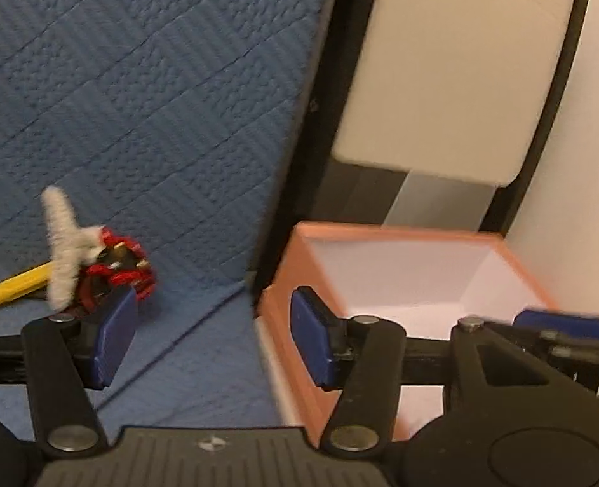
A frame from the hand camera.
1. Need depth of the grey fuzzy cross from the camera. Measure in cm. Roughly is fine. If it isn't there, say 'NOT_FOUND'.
~41cm.
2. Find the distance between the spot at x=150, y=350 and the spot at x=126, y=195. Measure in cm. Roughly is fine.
~15cm.
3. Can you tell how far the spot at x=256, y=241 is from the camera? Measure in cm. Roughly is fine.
~52cm.
